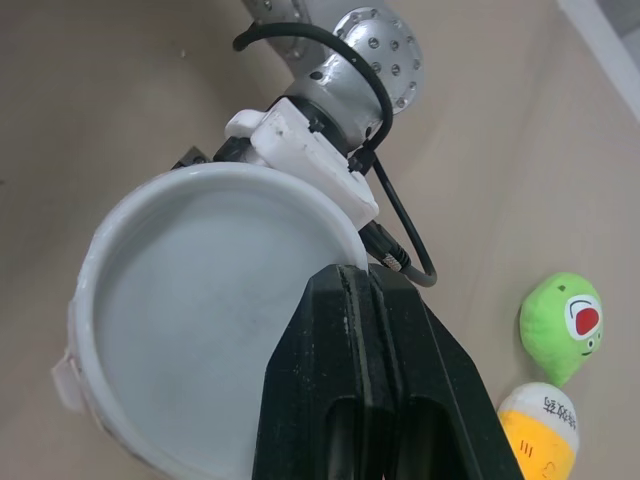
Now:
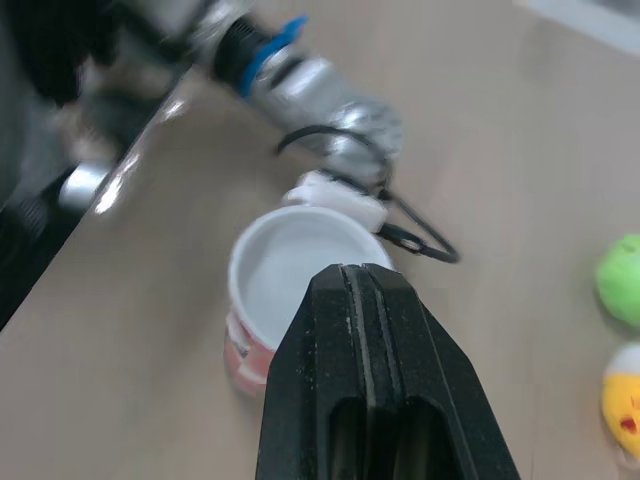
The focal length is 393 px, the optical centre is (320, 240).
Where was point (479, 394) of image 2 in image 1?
on the gripper
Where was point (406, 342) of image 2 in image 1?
on the gripper
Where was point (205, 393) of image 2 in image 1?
[46, 371]
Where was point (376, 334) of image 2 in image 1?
on the gripper
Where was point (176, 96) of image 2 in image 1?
out of view
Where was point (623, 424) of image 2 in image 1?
hidden
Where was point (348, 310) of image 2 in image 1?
on the gripper
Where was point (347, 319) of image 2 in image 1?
on the gripper
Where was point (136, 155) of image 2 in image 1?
out of view
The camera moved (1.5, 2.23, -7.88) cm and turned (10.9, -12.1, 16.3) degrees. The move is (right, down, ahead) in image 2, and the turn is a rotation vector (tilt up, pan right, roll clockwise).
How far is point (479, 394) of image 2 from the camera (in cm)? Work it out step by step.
Same point in image 1: it moves with the camera, so can't triangulate
Depth ≈ 6.1 cm
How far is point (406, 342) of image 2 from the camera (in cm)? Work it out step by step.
Same point in image 1: it moves with the camera, so can't triangulate
Depth ≈ 6.4 cm
